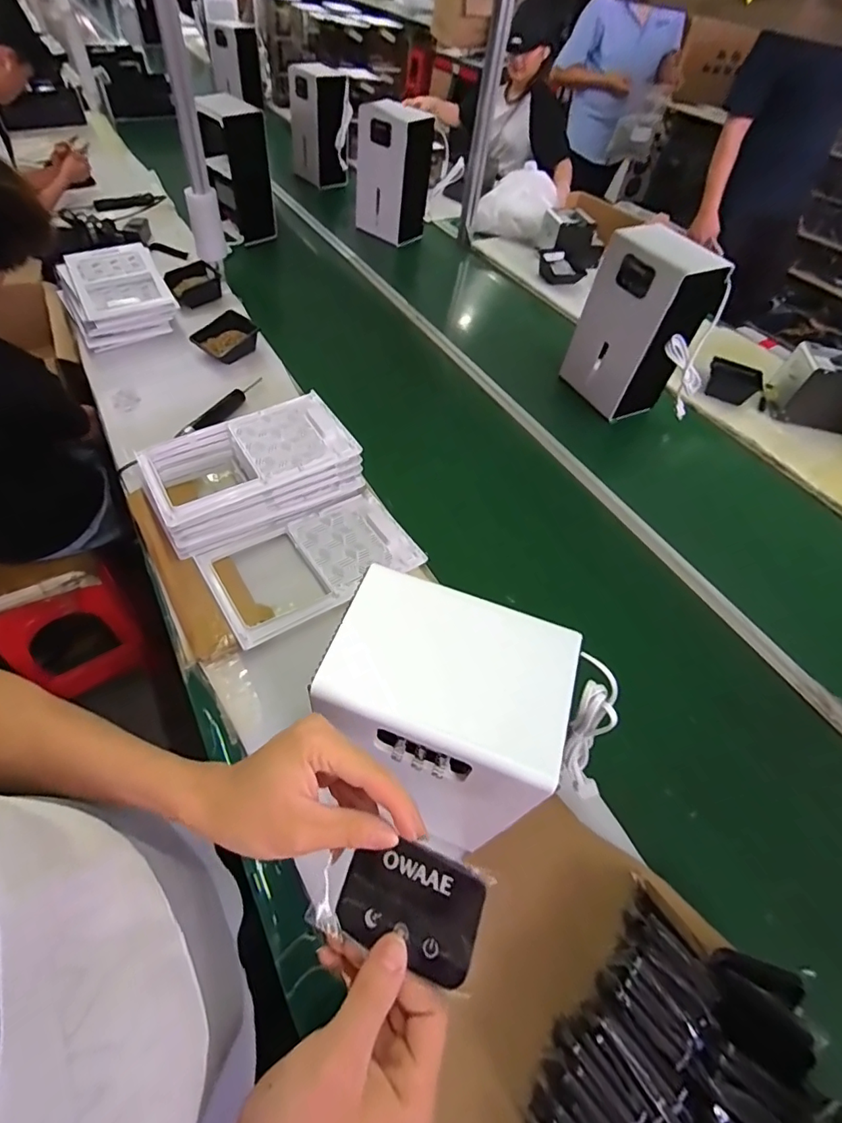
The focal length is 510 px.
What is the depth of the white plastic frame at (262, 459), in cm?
90.1
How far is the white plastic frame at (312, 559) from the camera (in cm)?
87.6
